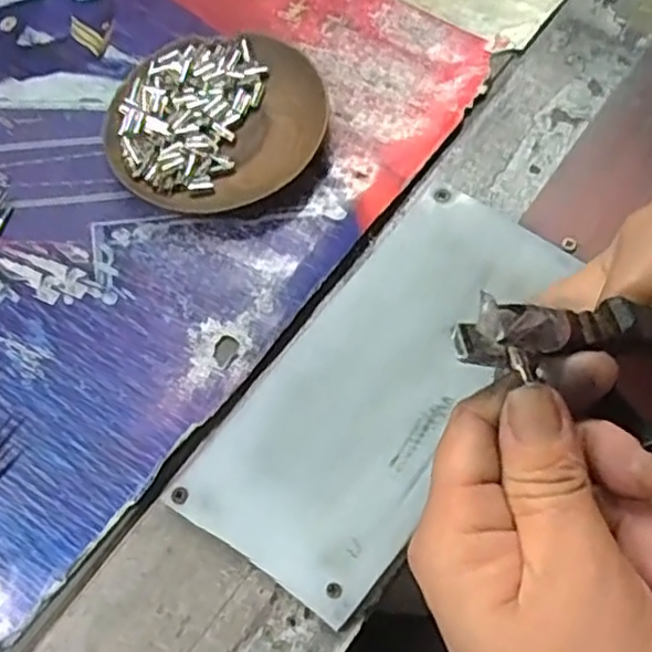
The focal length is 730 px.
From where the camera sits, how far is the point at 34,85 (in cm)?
42.5

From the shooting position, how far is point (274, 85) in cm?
39.9

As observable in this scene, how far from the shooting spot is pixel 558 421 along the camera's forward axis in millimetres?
196

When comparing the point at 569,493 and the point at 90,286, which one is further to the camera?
the point at 90,286

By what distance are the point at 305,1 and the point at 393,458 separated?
10.90 inches

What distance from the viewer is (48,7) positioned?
447 millimetres

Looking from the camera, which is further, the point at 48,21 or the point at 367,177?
the point at 48,21

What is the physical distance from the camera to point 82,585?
30.5 cm

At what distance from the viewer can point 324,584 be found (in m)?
0.288

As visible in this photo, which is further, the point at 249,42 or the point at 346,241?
the point at 249,42

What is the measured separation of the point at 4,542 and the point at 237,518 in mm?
103

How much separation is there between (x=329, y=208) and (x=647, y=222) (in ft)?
0.539

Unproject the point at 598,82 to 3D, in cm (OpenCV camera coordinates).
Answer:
(14.6, -13.0, 39.3)

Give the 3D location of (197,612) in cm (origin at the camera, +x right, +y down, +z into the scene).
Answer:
(-5.3, 11.8, 29.6)

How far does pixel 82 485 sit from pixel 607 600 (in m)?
0.230

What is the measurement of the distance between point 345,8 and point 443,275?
185mm

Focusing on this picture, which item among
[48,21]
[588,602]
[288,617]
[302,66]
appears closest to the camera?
[588,602]

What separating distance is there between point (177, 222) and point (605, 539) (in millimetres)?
265

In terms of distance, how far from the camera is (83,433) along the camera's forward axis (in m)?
0.333

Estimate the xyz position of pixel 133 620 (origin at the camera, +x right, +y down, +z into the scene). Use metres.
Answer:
(-0.080, 0.122, 0.297)

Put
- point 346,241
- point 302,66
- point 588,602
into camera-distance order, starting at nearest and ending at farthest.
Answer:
point 588,602, point 346,241, point 302,66

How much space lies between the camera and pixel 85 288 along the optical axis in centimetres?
36.6

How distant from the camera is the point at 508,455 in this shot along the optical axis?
0.658 feet
